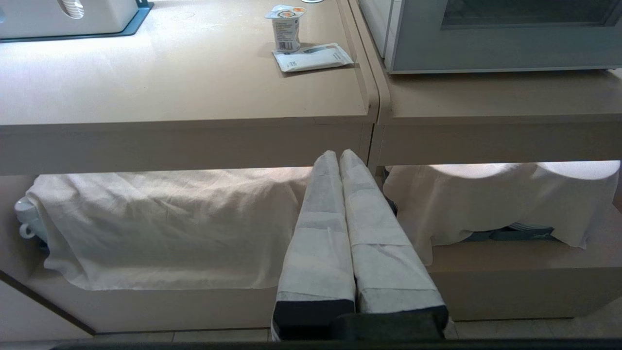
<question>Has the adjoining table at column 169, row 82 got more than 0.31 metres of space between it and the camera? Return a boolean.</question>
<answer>true</answer>
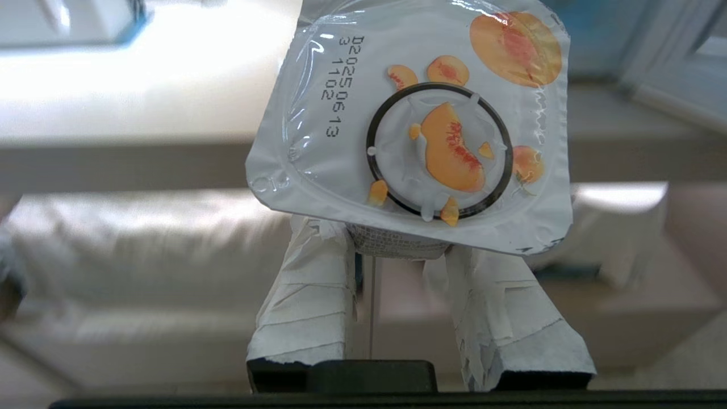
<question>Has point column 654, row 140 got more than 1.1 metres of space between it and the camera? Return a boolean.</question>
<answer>false</answer>
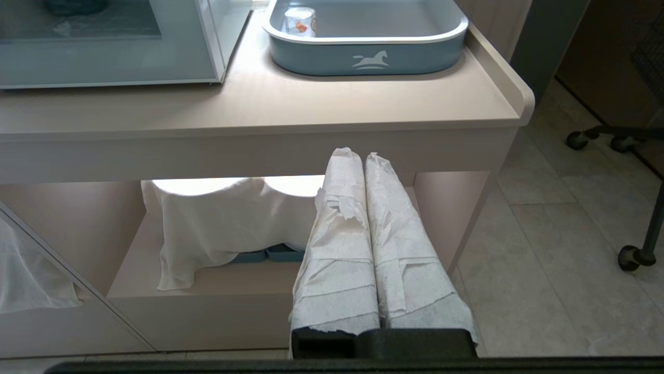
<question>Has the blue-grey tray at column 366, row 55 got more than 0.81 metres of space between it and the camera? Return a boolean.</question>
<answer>false</answer>
